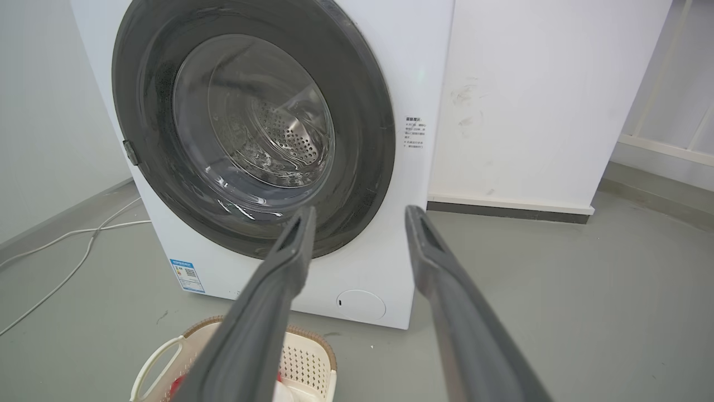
Input: Now find how far the surface at 70,175 is from the surface at 197,156. Report lengths in m.
Output: 0.951
Input: How far from the camera would you say the surface at 345,19 is, in m?
Output: 0.323
Input: How far off is the surface at 197,156 from whoever took this picture, in m?
Output: 0.542
Input: Could you estimate how far the surface at 280,156 is from the camera, in m?
Output: 0.551
Input: Which of the surface at 127,234 and the surface at 221,305 is at the greater distance from the camera?
Output: surface at 127,234
Input: What's the camera depth reading for the surface at 70,175, in m?
Output: 1.043
Input: Say the depth of the surface at 245,258. Report lengths in m.
Output: 0.627
